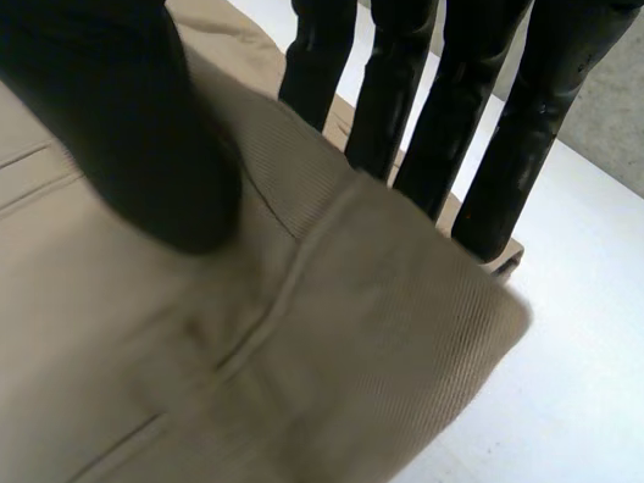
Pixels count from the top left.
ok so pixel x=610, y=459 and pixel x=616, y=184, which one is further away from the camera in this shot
Pixel x=616, y=184.
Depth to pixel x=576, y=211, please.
51.8 centimetres.
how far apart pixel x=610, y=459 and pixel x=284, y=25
58.2 centimetres.
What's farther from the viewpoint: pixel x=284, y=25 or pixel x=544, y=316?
Pixel x=284, y=25.
